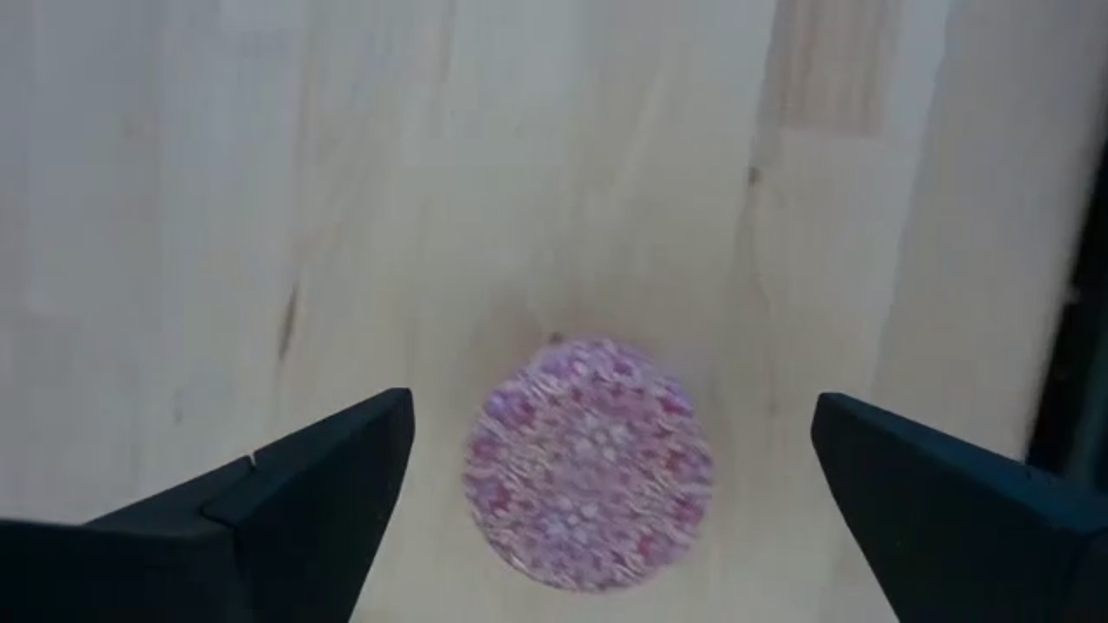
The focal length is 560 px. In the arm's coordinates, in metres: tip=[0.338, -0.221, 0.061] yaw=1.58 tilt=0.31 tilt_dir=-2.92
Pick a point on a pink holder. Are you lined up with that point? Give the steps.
Pink holder: at (589, 462)
Where the gripper would land: (608, 392)
Gap right in the picture ≈ -0.005 m
Gap up in the picture ≈ -0.017 m
Picture right, in the arm's axes = (cos(yaw), sin(yaw)) = (cos(1.58), sin(1.58)) = (-0.009, 1.000)
Picture up, in the arm's axes = (-sin(yaw), cos(yaw)) = (-1.000, -0.009)
Move = gap right · picture right + gap up · picture up = -0.005 · (-0.009, 1.000) + (-0.017) · (-1.000, -0.009) = (0.017, -0.005) m
Target = tip + move = (0.338, -0.221) + (0.017, -0.005) = (0.355, -0.226) m
Distance to move = √(0.017² + (-0.005)²) = 0.018 m
Lined up (within 0.02 m)? 0.018 < 0.02, so yes
